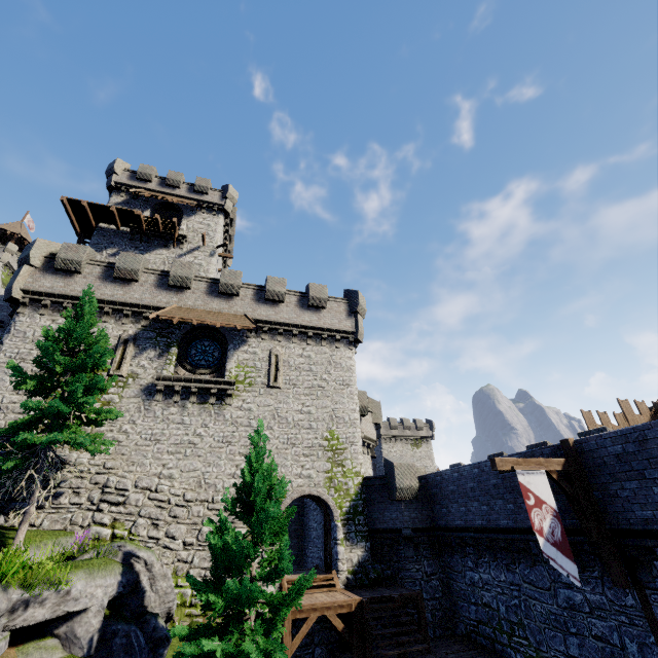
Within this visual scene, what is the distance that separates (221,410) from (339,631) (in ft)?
36.7

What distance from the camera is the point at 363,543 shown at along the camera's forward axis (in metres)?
17.2

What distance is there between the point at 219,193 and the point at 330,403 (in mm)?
25007

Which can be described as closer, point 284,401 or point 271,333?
point 284,401

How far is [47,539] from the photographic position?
12148mm

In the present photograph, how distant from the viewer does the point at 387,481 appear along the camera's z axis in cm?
1820

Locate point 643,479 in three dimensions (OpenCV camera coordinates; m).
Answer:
(8.76, 4.20, 9.17)

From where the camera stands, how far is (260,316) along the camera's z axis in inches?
851

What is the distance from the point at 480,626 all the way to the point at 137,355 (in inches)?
837

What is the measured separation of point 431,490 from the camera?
18.0 m

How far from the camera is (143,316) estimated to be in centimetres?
1938

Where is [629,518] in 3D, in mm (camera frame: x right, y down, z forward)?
(8548, 5392, 9352)

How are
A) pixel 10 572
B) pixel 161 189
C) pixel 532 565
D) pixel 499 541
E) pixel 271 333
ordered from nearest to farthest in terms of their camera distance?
pixel 10 572 → pixel 532 565 → pixel 499 541 → pixel 271 333 → pixel 161 189

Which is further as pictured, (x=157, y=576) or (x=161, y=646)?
(x=157, y=576)

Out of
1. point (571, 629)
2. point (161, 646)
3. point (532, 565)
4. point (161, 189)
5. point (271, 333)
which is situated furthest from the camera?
point (161, 189)

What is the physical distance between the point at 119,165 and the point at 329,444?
3186 cm

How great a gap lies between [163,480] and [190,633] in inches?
370

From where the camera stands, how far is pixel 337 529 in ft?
55.6

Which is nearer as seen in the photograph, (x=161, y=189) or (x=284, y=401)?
(x=284, y=401)

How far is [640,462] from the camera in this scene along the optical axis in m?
9.28

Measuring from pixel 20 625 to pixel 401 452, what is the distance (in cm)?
5240

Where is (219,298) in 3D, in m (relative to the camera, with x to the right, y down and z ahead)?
(-7.10, -1.97, 21.33)

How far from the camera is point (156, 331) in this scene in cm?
1945
